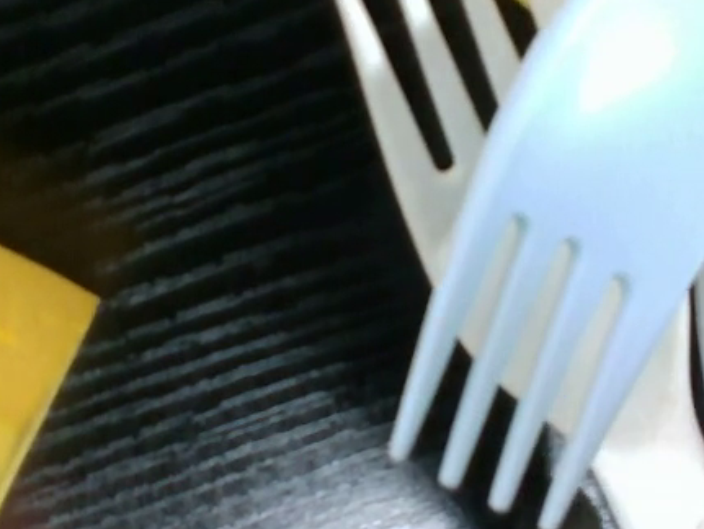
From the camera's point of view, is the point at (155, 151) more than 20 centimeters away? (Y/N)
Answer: N
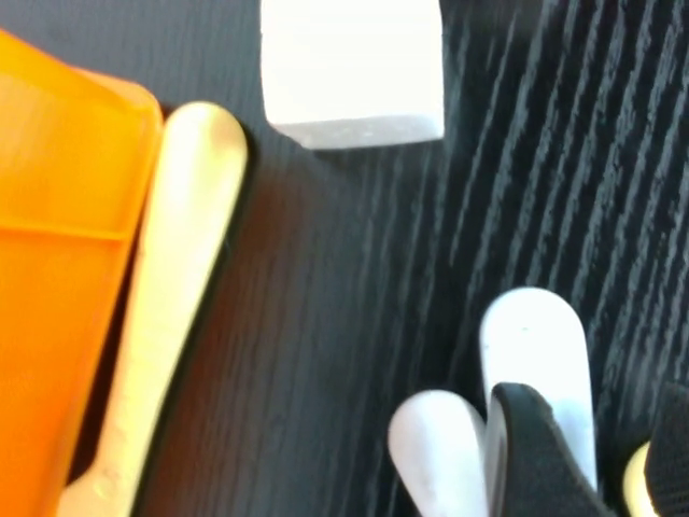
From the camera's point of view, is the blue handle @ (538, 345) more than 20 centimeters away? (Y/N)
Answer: N
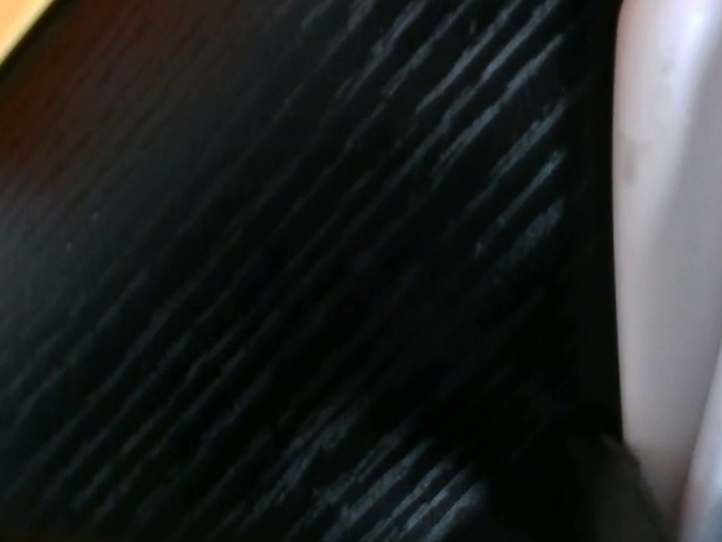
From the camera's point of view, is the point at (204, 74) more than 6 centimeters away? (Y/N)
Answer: Y
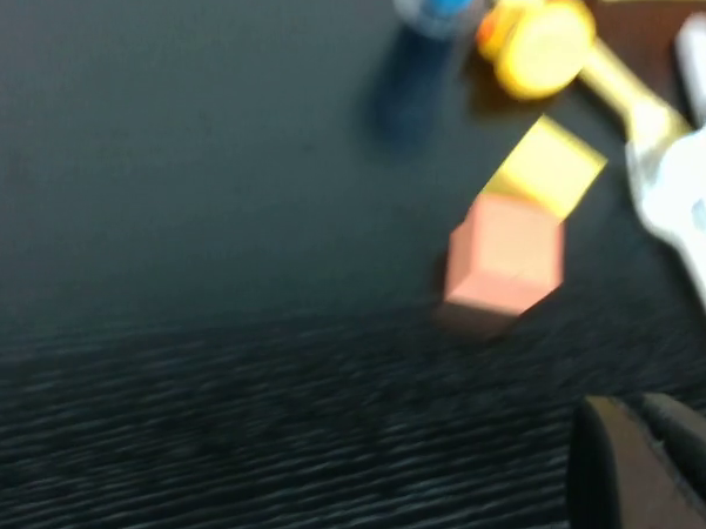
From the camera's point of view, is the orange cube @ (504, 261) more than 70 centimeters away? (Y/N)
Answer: N
